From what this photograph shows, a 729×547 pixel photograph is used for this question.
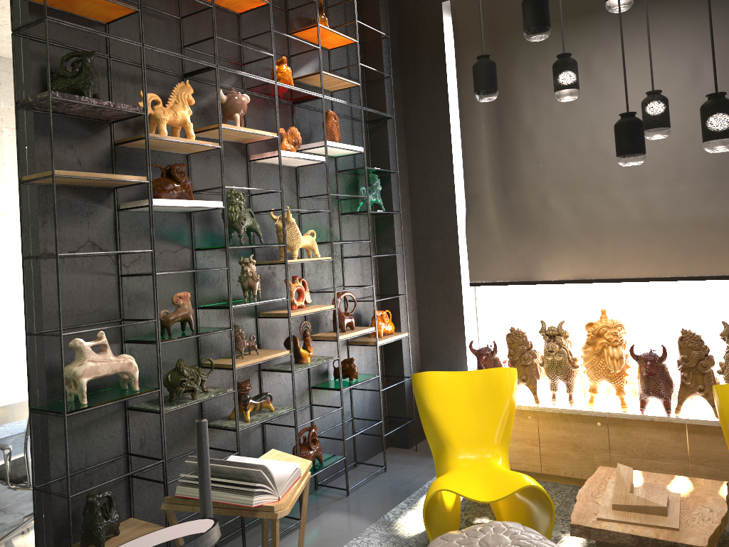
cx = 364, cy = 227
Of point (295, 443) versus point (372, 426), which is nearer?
point (295, 443)

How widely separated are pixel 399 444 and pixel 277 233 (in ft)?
7.45

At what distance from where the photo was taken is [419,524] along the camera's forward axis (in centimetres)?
374

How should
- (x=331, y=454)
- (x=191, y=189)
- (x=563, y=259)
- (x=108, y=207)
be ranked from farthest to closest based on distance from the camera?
(x=563, y=259)
(x=331, y=454)
(x=191, y=189)
(x=108, y=207)

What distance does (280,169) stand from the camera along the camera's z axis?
12.8ft

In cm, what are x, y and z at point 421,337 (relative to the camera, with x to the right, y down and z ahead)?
(49, 95, 544)

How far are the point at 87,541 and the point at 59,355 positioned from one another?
825 mm

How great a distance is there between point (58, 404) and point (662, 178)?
13.0ft

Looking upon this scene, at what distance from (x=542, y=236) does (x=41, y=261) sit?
3.45m

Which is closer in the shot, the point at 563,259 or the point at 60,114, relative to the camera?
the point at 60,114

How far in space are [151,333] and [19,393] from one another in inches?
27.4

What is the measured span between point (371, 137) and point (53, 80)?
286 cm

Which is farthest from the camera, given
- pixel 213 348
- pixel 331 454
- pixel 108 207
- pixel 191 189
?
pixel 331 454

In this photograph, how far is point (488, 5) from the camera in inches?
200

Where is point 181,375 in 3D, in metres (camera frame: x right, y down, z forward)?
(-0.92, 0.74, 3.16)

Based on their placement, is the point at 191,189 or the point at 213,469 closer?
the point at 213,469

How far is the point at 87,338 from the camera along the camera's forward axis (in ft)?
9.96

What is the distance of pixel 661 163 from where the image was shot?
4.42 m

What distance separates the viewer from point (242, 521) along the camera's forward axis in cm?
343

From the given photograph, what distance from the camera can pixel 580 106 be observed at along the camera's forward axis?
4.71 metres

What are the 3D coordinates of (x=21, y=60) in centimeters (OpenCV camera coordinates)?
(-160, -78, 293)

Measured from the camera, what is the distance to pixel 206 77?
381 cm

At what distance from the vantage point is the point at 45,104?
111 inches
